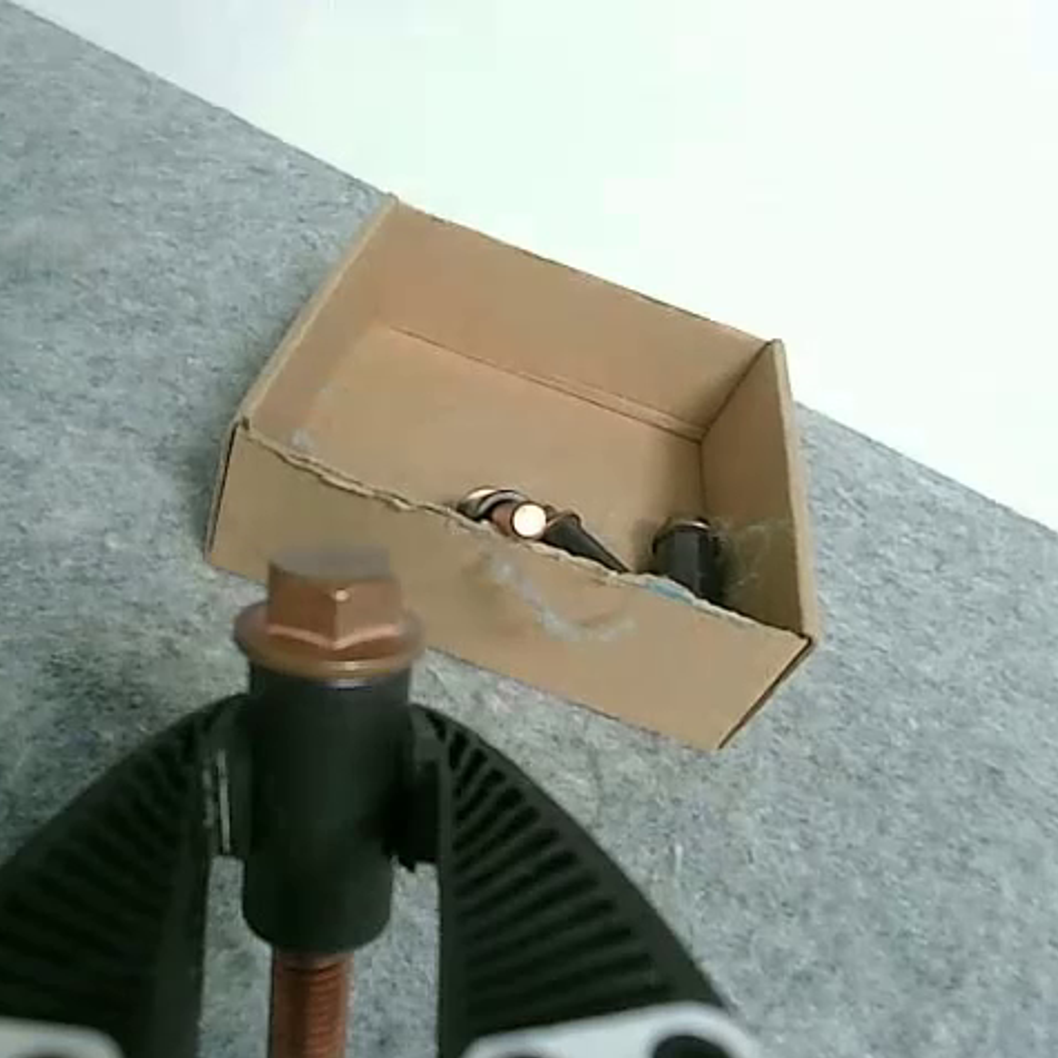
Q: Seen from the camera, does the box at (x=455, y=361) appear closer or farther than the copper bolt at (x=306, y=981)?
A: farther
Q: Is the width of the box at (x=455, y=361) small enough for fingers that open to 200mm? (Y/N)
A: Y
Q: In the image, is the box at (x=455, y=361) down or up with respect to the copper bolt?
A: up
